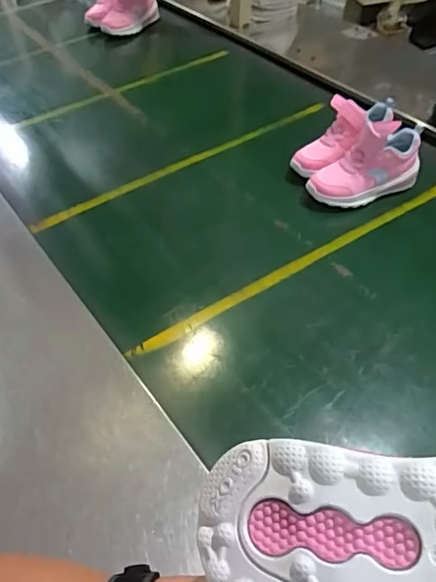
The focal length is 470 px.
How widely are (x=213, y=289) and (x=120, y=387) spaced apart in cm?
29.7

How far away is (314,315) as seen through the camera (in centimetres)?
70.5

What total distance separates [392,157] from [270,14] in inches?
27.31

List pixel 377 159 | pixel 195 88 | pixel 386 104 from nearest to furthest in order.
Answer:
pixel 377 159
pixel 386 104
pixel 195 88

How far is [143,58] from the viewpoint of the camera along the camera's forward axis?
136.0 centimetres

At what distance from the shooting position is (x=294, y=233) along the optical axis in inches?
31.90

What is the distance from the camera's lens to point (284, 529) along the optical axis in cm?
20.0

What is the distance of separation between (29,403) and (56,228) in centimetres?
35.7

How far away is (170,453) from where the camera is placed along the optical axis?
1.729ft

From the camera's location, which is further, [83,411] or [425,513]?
[83,411]

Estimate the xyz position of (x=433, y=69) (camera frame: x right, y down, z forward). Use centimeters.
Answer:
(79.6, -81.6, 197.2)

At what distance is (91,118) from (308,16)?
4.958 feet

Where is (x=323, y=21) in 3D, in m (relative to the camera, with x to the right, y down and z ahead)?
(0.418, -1.091, 2.132)

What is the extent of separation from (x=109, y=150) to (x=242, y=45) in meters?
0.473

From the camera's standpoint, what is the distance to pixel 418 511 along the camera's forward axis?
18.3 centimetres

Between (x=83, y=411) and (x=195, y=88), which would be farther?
(x=195, y=88)

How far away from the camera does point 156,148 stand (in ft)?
3.436

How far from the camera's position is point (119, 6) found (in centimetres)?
130.5

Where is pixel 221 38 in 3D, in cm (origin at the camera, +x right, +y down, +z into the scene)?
(0.3, -64.3, 130.9)

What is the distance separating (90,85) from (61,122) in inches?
5.73

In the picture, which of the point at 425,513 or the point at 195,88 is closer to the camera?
the point at 425,513

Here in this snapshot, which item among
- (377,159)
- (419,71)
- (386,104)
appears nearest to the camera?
(377,159)

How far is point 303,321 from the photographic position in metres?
0.696
